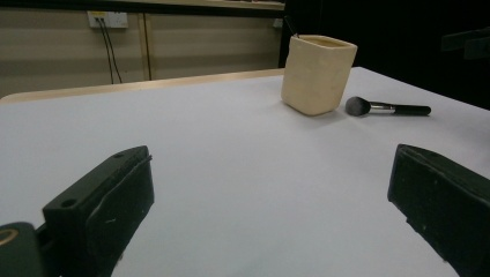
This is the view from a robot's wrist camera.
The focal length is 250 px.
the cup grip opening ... 10 cm
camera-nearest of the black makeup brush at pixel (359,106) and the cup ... the cup
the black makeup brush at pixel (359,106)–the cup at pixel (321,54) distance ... 12 cm
